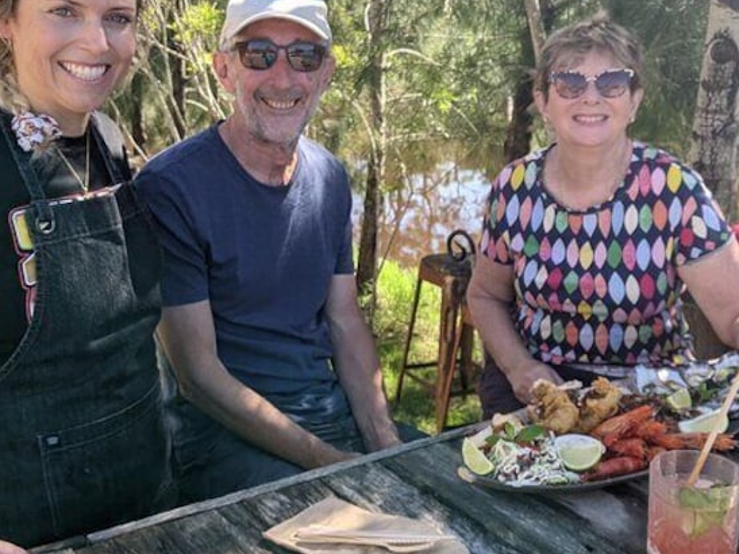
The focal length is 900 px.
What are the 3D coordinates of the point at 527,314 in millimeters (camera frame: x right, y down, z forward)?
(425, 100, 2405)

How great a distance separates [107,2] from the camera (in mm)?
1698

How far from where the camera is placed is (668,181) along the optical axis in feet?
7.36

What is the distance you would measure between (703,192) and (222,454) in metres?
1.36

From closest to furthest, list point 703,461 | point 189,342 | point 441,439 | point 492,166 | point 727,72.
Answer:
point 703,461 < point 441,439 < point 189,342 < point 727,72 < point 492,166

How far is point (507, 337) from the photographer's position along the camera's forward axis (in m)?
2.39

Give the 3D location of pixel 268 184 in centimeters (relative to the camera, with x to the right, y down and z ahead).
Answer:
(-26, -24, 228)

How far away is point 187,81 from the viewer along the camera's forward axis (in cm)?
729

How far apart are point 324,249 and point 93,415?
88 cm

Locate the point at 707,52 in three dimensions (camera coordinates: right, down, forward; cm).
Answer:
(120, -80, 312)

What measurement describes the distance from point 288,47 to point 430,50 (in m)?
4.00

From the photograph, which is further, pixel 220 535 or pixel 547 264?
pixel 547 264

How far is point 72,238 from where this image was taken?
5.34 ft

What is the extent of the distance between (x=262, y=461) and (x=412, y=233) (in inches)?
284

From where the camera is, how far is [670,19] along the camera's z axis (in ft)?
12.8

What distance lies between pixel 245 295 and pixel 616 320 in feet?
3.09

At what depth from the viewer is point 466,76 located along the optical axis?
5664mm

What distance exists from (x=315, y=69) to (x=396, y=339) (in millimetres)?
3737

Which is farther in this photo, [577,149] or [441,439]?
[577,149]

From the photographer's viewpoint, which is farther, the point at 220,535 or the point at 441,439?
the point at 441,439

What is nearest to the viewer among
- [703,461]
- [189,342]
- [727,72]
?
[703,461]

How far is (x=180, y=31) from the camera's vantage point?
215 inches

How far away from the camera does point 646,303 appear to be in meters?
2.26
